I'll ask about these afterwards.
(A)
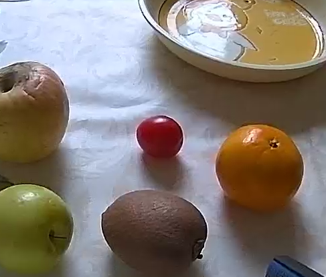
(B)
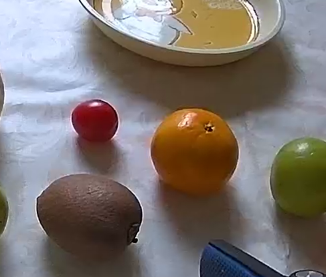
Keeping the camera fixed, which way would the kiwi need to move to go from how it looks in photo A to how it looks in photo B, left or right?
Left
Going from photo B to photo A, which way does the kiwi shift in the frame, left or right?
Right
